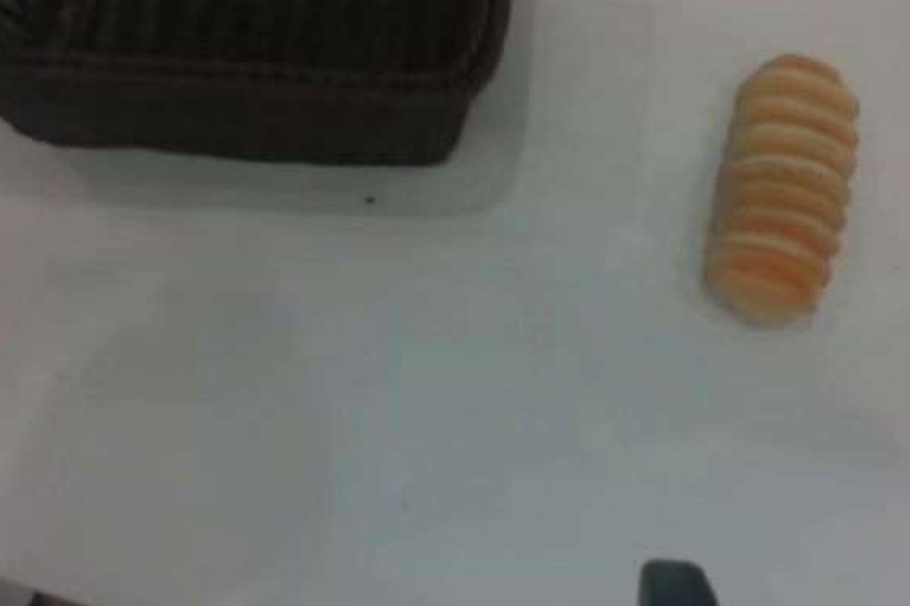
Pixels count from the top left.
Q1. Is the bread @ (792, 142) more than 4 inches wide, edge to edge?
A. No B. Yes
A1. A

